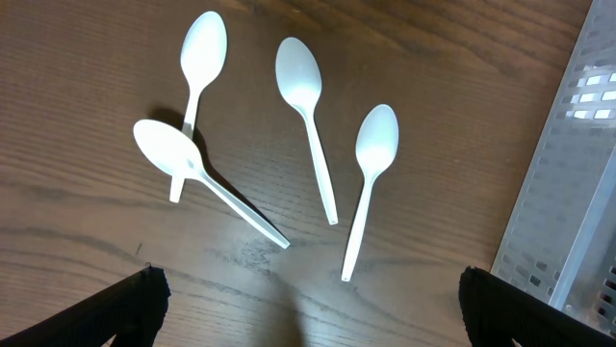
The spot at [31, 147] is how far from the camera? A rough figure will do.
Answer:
28 centimetres.
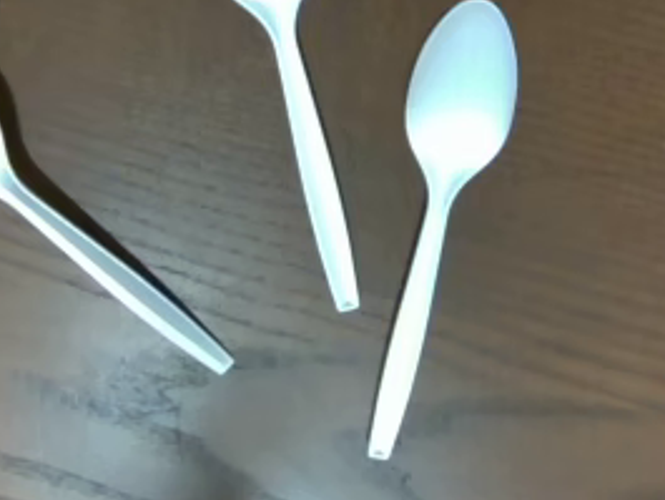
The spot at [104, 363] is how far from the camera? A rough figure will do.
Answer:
30 centimetres.
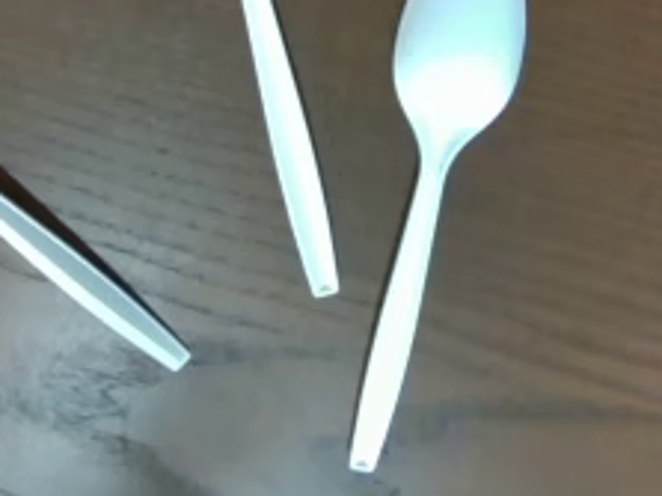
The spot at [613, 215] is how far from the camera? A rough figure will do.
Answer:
30 centimetres.
